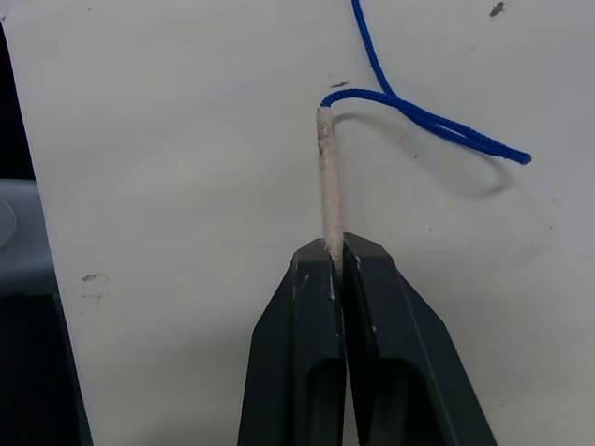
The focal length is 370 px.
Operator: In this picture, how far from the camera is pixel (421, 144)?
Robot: Approx. 4.4 in.
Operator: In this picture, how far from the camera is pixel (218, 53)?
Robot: Approx. 5.1 in.
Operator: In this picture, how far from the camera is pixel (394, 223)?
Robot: Approx. 4.1 in.
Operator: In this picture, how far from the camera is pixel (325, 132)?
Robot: Approx. 4.4 in.
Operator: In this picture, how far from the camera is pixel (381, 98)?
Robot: Approx. 4.6 in.
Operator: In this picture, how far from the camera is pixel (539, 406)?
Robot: Approx. 3.5 in.
